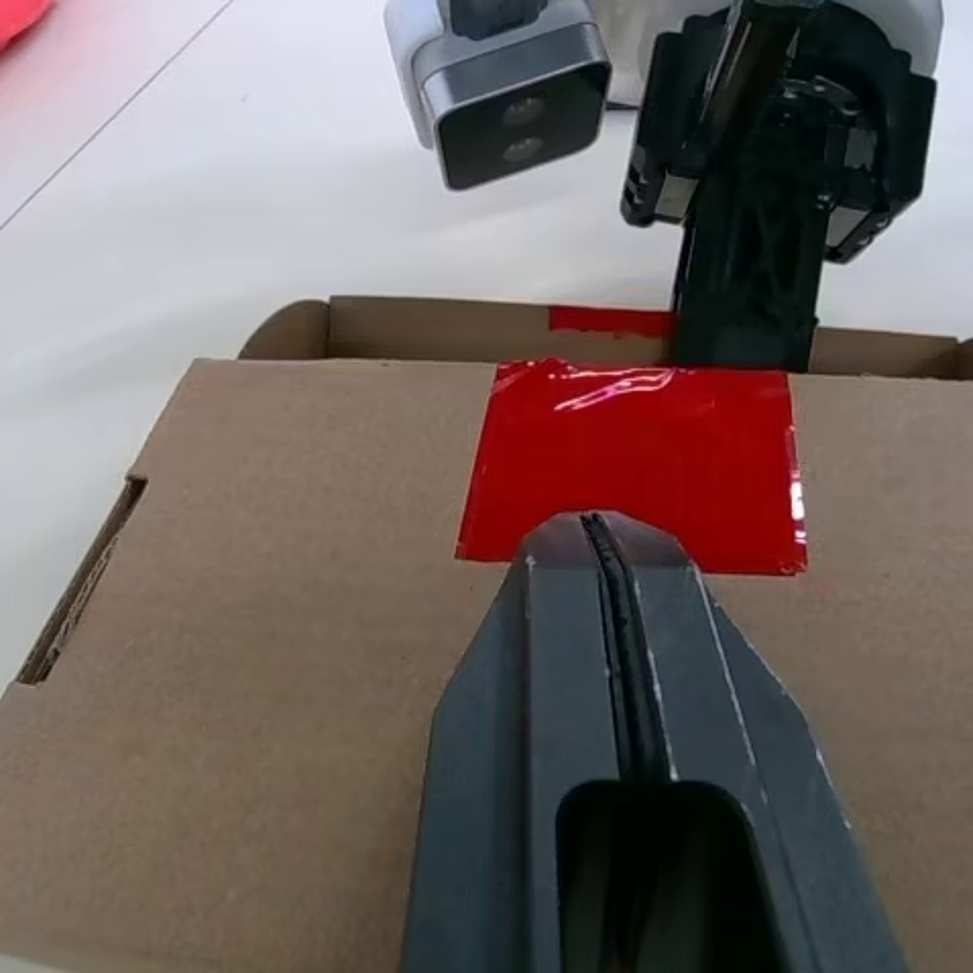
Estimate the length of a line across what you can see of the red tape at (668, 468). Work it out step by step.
Real size ≈ 4.7 cm
Endpoints: (477, 458), (799, 475)
Size in the image = √((799 - 477)² + (475 - 458)²) = 322 px
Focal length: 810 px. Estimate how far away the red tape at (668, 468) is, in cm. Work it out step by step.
Depth = focal length × real size / size in the image = 810 × 4.7 / 322 = 11.8 cm
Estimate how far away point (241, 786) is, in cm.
9.0
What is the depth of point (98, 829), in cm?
8.8
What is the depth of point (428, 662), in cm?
9.9
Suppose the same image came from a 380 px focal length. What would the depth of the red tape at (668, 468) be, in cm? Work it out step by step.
Depth = focal length × real size / size in the image = 380 × 4.7 / 322 = 5.5 cm
